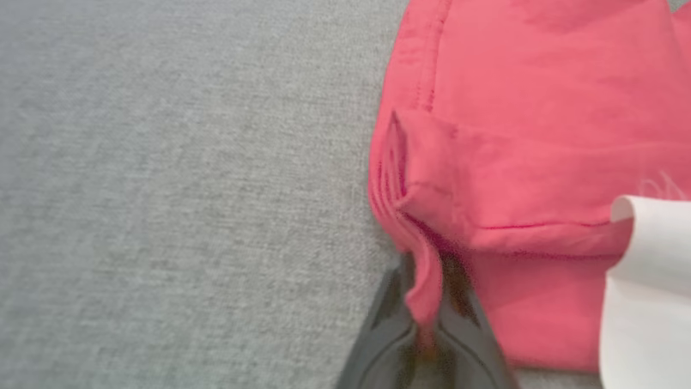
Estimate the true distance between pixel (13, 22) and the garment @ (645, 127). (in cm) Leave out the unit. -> 23.7
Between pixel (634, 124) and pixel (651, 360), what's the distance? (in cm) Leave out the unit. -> 8.5
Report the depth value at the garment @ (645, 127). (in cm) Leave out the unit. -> 12.4
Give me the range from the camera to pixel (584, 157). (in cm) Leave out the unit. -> 10.2
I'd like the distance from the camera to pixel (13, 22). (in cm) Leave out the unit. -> 18.7
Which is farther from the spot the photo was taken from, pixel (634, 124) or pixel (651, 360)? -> pixel (634, 124)
